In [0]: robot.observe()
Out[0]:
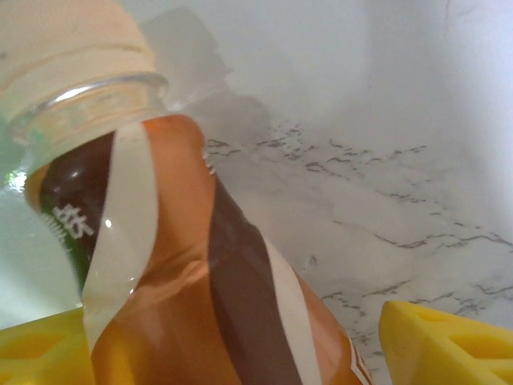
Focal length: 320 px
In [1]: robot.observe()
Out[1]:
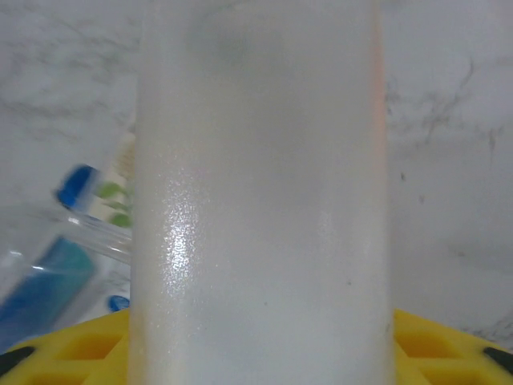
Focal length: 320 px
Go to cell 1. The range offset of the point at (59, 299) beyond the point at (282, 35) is 0.125 metres.
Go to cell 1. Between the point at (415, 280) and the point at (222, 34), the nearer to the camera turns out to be the point at (222, 34).
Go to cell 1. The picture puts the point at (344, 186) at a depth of 0.066 metres.
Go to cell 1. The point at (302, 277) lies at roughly 0.061 metres from the camera.
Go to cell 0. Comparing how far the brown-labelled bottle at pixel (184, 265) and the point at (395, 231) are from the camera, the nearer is the brown-labelled bottle at pixel (184, 265).
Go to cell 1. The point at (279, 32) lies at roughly 0.069 metres from the camera.
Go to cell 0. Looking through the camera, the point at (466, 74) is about 0.089 metres away.
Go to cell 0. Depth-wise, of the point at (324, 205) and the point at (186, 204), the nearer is the point at (186, 204).
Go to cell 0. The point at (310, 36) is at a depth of 0.084 metres.
